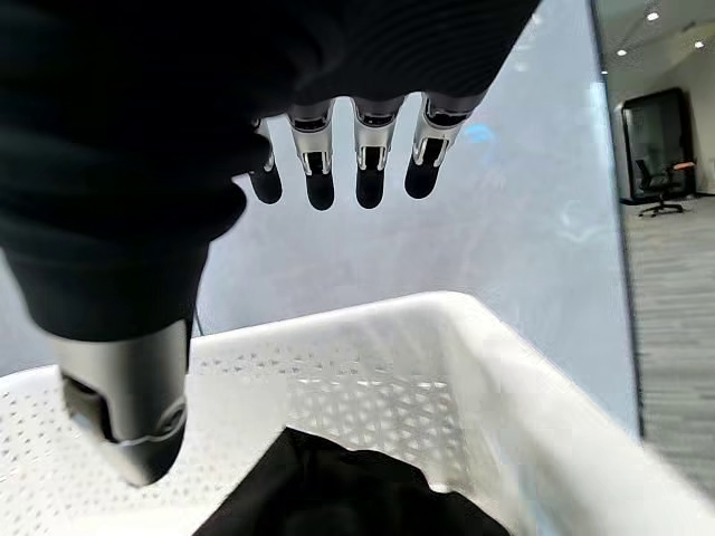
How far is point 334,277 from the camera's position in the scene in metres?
0.520

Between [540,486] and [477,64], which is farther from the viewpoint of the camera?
[540,486]

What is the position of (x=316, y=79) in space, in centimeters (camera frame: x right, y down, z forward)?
(-0.5, -4.4, 7.7)

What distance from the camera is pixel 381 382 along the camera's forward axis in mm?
236

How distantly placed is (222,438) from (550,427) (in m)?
0.220

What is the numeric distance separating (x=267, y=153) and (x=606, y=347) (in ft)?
1.521

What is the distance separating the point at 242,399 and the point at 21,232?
0.228 metres

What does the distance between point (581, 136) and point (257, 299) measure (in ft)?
1.563

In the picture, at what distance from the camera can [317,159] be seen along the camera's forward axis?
0.157 m

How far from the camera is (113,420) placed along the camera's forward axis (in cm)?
7.0

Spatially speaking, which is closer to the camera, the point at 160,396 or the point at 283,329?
the point at 160,396

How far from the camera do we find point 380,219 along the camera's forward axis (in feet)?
1.576

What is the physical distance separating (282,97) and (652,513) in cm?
14.1

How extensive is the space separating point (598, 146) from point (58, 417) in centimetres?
55.2

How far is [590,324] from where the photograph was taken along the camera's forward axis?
1.318 ft

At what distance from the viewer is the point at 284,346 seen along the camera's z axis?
24.5 centimetres

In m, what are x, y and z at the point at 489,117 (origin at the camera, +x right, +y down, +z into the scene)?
(0.168, -0.186, 0.399)

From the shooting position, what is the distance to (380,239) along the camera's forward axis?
48.5 cm

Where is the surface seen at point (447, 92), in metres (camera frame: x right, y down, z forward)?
(0.027, -0.049, 0.090)

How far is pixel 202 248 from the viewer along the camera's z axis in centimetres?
6.7

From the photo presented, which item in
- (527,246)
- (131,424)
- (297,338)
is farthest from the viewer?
(527,246)

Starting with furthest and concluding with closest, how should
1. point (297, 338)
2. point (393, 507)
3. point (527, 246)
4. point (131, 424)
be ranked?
point (527, 246)
point (297, 338)
point (393, 507)
point (131, 424)

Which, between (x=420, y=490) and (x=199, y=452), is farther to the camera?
(x=199, y=452)
